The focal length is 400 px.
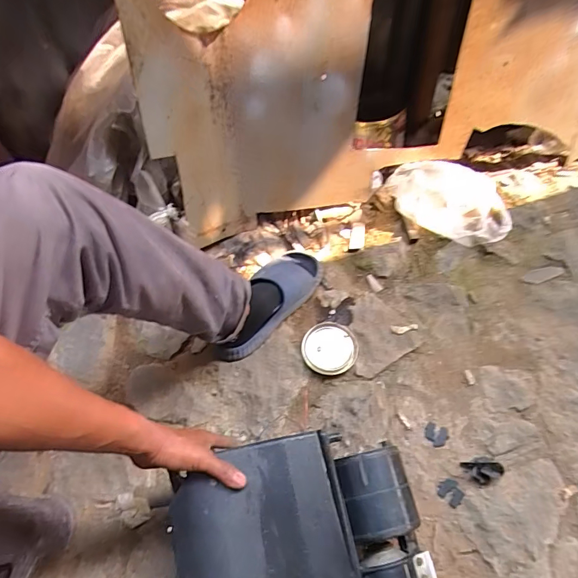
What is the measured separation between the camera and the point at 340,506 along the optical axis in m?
0.511

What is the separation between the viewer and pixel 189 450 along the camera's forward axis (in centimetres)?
49.6

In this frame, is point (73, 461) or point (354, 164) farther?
point (354, 164)

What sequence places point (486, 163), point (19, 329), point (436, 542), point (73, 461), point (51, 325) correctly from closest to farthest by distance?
1. point (19, 329)
2. point (51, 325)
3. point (436, 542)
4. point (73, 461)
5. point (486, 163)

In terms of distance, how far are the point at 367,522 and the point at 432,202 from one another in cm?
67.9

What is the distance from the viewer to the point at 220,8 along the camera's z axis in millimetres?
608

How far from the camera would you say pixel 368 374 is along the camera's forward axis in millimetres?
759

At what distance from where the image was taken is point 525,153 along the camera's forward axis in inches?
41.29

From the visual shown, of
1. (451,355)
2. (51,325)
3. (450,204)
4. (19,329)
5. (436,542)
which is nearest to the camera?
(19,329)

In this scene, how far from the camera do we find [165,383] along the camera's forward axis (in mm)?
765

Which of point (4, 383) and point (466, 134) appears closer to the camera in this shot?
point (4, 383)

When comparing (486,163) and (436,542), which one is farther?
(486,163)

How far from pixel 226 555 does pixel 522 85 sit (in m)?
1.040

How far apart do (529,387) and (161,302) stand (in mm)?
666

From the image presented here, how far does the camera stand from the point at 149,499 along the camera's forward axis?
2.168 ft

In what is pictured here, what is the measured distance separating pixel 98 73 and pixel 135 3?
129 mm

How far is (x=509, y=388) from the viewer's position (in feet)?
2.430

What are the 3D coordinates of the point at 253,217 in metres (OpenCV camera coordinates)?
(-0.081, -0.166, 0.930)

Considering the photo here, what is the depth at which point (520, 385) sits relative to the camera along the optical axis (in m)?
0.742

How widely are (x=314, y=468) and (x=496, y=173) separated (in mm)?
859

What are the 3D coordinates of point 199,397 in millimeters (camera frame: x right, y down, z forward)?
(-166, 201, 745)

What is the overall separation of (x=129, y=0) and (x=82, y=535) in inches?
31.26

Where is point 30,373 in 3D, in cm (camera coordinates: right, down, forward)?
(-24.2, 7.9, 37.5)
